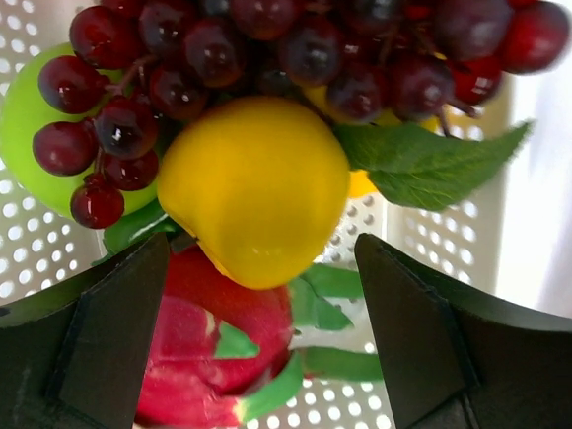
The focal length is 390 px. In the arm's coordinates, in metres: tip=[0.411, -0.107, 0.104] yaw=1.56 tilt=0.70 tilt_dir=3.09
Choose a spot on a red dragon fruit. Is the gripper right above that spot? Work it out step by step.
Red dragon fruit: at (209, 340)
Spot straight below the gripper: (264, 245)
Offset right in the image ≈ -0.022 m
Offset up in the image ≈ -0.042 m
Image right, in the arm's axes = (cos(yaw), sin(yaw)) = (cos(1.56), sin(1.56)) = (0.011, 1.000)
Image up, in the arm's axes = (-sin(yaw), cos(yaw)) = (-1.000, 0.011)
Move = offset right × image right + offset up × image up = -0.022 × (0.011, 1.000) + (-0.042) × (-1.000, 0.011) = (0.042, -0.022) m
New position = tip + move = (0.411, -0.107) + (0.042, -0.022) = (0.453, -0.129) m
Length of the move = √(0.042² + (-0.022)²) = 0.047 m
Lined up (within 0.02 m)? 0.047 ≥ 0.02, so no
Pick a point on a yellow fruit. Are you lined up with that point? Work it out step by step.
Yellow fruit: at (253, 187)
Spot straight below the gripper: (264, 245)
Offset right in the image ≈ -0.004 m
Offset up in the image ≈ 0.024 m
Image right, in the arm's axes = (cos(yaw), sin(yaw)) = (cos(1.56), sin(1.56)) = (0.011, 1.000)
Image up, in the arm's axes = (-sin(yaw), cos(yaw)) = (-1.000, 0.011)
Move = offset right × image right + offset up × image up = -0.004 × (0.011, 1.000) + 0.024 × (-1.000, 0.011) = (-0.024, -0.004) m
New position = tip + move = (0.411, -0.107) + (-0.024, -0.004) = (0.387, -0.111) m
Length of the move = √((-0.024)² + (-0.004)²) = 0.024 m
Lined up (within 0.02 m)? 0.024 ≥ 0.02, so no
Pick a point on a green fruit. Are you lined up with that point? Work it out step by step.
Green fruit: at (22, 123)
Spot straight below the gripper: (264, 245)
Offset right in the image ≈ -0.097 m
Offset up in the image ≈ 0.046 m
Image right, in the arm's axes = (cos(yaw), sin(yaw)) = (cos(1.56), sin(1.56)) = (0.011, 1.000)
Image up, in the arm's axes = (-sin(yaw), cos(yaw)) = (-1.000, 0.011)
Move = offset right × image right + offset up × image up = -0.097 × (0.011, 1.000) + 0.046 × (-1.000, 0.011) = (-0.047, -0.096) m
New position = tip + move = (0.411, -0.107) + (-0.047, -0.096) = (0.364, -0.203) m
Length of the move = √((-0.047)² + (-0.096)²) = 0.107 m
Lined up (within 0.02 m)? 0.107 ≥ 0.02, so no
